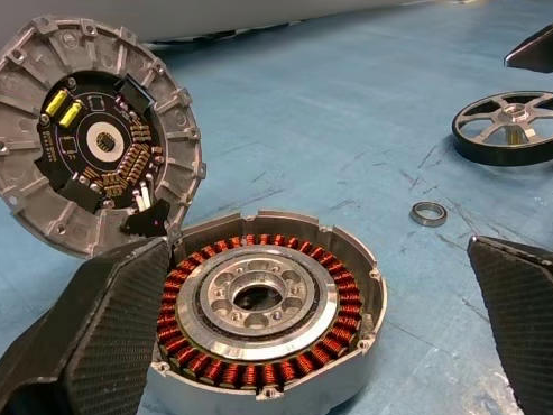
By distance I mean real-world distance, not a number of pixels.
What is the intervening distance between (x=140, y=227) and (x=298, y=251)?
6.3cm

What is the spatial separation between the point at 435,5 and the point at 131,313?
2.981ft

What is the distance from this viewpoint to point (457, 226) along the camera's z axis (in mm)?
239

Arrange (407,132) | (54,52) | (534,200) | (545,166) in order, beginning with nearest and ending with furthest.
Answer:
(54,52), (534,200), (545,166), (407,132)

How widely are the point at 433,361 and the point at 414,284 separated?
1.68 inches

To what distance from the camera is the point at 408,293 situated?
0.200m

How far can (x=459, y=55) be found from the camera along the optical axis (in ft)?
1.764

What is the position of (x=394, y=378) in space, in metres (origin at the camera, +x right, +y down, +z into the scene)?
(0.045, 0.065, 0.165)

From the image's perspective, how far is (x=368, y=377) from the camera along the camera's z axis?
6.12 inches

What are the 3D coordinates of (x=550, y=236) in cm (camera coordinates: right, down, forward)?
(14.6, 1.5, 23.2)

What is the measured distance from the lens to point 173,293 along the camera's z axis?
16.4 centimetres

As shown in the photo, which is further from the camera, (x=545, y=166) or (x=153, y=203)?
(x=545, y=166)

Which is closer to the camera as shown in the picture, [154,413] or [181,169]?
[154,413]

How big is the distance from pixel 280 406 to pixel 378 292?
0.180ft

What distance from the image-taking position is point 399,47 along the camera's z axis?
1.881ft

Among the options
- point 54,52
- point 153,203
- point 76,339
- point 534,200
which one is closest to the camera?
point 76,339

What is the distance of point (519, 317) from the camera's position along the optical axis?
8.3 centimetres

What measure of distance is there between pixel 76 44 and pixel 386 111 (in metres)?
0.285

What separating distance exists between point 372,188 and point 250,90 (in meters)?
0.215

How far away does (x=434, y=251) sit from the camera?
0.730 ft

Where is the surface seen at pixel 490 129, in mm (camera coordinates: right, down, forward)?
(151, -55, 308)

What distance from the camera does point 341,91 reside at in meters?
0.436

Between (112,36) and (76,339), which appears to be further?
(112,36)
